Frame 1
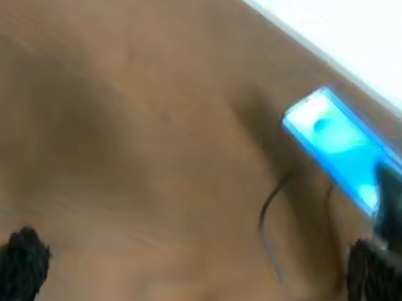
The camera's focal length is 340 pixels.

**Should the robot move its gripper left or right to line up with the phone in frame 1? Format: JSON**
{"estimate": "right"}

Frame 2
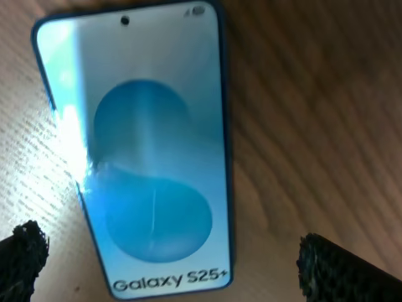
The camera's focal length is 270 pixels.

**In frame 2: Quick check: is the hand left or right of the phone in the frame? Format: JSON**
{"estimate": "right"}

